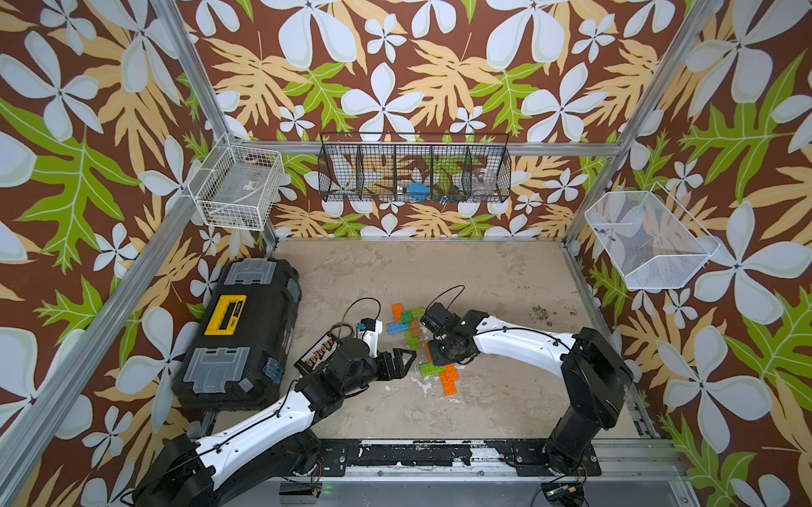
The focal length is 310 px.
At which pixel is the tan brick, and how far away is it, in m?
(415, 332), 0.955 m
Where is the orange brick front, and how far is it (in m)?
(397, 309), 1.011 m
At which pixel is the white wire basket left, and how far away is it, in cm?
(235, 187), 86.7 cm
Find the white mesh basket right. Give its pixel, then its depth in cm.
(640, 232), 89.4 cm
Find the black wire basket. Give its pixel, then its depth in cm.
(458, 167), 99.3 cm
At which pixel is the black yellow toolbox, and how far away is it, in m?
(246, 329), 0.793 m
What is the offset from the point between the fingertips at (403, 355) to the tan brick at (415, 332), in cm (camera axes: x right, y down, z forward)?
3.7, -2.7, 15.7
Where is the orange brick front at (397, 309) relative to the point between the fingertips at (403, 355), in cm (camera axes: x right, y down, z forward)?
-1.9, -9.2, 21.3
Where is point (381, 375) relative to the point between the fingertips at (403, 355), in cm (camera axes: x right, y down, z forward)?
-4.9, 2.3, -8.6
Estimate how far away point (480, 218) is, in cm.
119.9
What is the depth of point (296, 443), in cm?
64.4
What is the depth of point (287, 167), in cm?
102.7
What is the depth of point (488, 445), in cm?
78.8
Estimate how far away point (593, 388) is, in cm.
45.4
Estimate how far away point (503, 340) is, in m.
0.569
